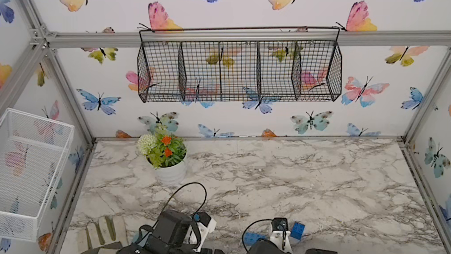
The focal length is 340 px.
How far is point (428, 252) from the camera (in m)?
0.953
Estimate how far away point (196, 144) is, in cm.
123.6
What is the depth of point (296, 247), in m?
0.956
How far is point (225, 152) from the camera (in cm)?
119.2
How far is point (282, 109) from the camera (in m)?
1.182
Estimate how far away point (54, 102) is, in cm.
105.8
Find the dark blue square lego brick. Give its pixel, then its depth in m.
(298, 229), 0.958 m
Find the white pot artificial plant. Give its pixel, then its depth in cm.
(167, 156), 99.2 cm
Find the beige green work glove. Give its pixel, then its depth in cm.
(104, 239), 96.8 cm
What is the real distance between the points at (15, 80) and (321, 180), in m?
0.911
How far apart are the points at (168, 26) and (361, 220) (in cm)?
80.0
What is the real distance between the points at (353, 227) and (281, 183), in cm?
26.0
